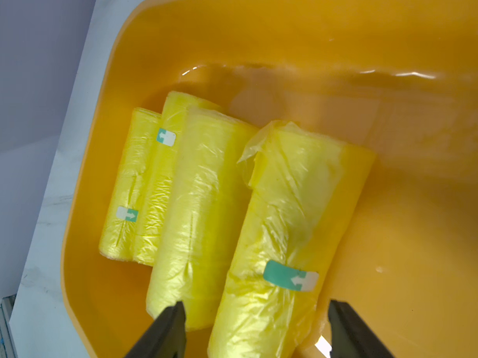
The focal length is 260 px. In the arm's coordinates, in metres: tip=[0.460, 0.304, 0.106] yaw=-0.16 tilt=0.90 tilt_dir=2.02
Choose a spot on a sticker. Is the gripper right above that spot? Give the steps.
Sticker: pixel (289, 278)
Spot straight below the gripper: (310, 296)
Offset right in the image ≈ -0.006 m
Offset up in the image ≈ 0.008 m
Image right, in the arm's axes = (cos(yaw), sin(yaw)) = (cos(-0.16), sin(-0.16)) = (0.987, -0.159)
Image up, in the arm's axes = (-sin(yaw), cos(yaw)) = (0.159, 0.987)
Move = offset right × image right + offset up × image up = -0.006 × (0.987, -0.159) + 0.008 × (0.159, 0.987) = (-0.005, 0.009) m
New position = tip + move = (0.460, 0.304) + (-0.005, 0.009) = (0.455, 0.313) m
Length of the move = √((-0.005)² + 0.009²) = 0.010 m
Lined up (within 0.02 m)? 0.010 < 0.02, so yes
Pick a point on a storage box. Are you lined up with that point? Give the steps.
Storage box: pixel (471, 243)
Spot straight below the gripper: (310, 296)
Offset right in the image ≈ 0.068 m
Offset up in the image ≈ 0.024 m
Image right, in the arm's axes = (cos(yaw), sin(yaw)) = (cos(-0.16), sin(-0.16)) = (0.987, -0.159)
Image up, in the arm's axes = (-sin(yaw), cos(yaw)) = (0.159, 0.987)
Move = offset right × image right + offset up × image up = 0.068 × (0.987, -0.159) + 0.024 × (0.159, 0.987) = (0.071, 0.013) m
New position = tip + move = (0.460, 0.304) + (0.071, 0.013) = (0.531, 0.317) m
Length of the move = √(0.071² + 0.013²) = 0.072 m
Lined up (within 0.02 m)? 0.072 ≥ 0.02, so no
